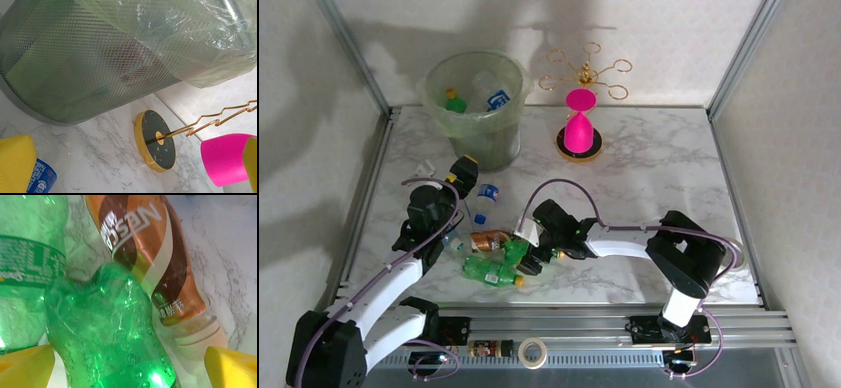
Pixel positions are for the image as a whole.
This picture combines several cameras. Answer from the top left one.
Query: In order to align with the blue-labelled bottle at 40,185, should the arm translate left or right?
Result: left
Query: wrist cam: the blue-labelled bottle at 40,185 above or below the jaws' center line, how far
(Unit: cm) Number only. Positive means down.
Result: +11.7
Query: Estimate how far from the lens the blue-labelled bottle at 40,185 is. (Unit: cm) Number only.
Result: 20.4
